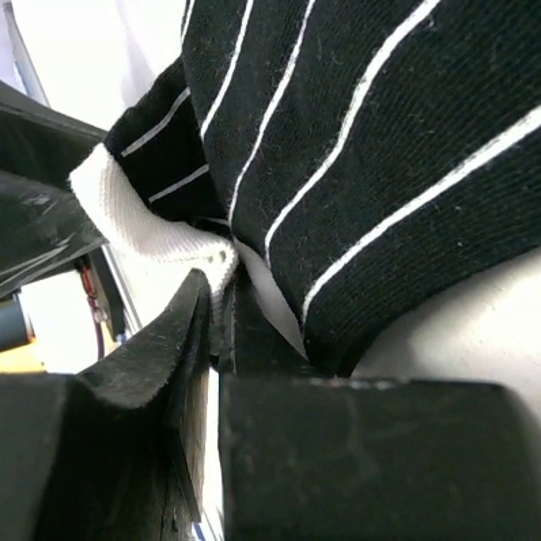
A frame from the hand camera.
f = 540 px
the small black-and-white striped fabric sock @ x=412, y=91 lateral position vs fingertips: 3 centimeters right.
